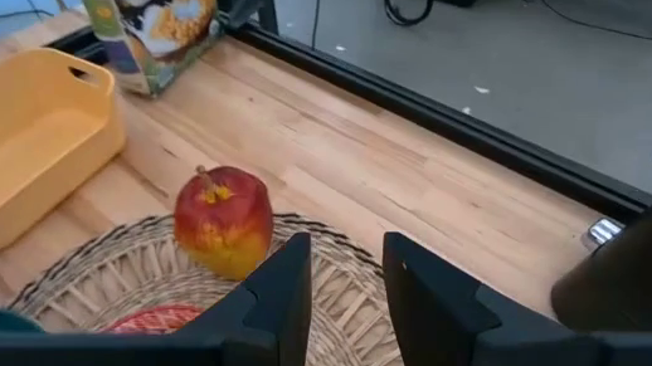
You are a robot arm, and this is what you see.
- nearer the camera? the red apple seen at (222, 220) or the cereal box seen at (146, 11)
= red apple
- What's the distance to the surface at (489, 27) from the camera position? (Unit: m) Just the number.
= 2.211
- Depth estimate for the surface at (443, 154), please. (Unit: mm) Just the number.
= 439
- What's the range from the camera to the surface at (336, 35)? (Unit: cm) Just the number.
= 214.2
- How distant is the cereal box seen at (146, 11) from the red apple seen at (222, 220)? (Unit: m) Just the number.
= 0.293
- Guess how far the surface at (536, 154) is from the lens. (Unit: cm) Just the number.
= 42.0
